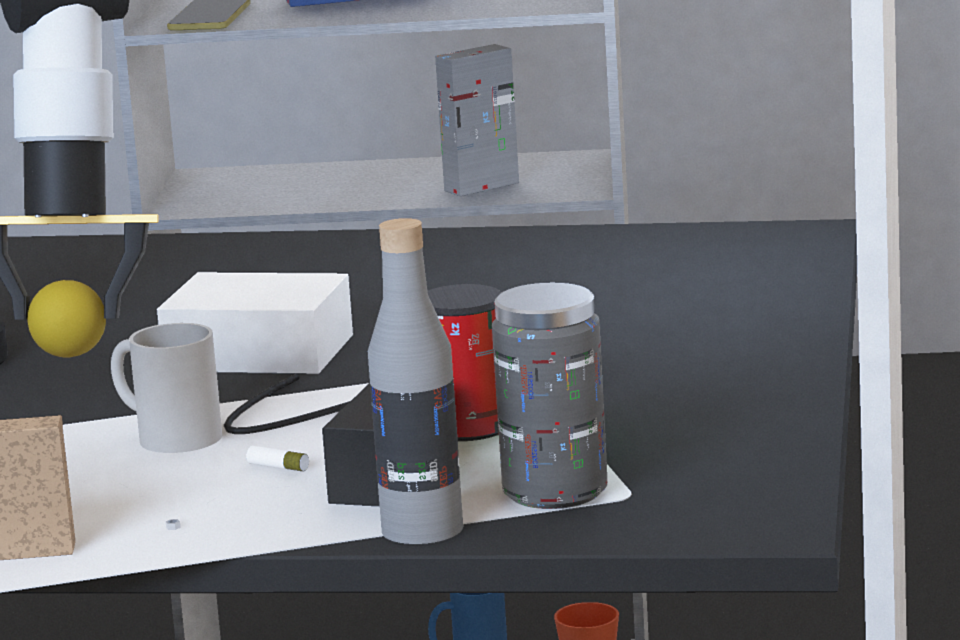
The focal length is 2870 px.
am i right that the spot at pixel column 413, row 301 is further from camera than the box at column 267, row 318 no
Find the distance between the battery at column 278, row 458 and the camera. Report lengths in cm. 223
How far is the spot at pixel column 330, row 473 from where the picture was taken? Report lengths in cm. 215
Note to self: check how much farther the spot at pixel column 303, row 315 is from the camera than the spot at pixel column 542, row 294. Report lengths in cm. 33
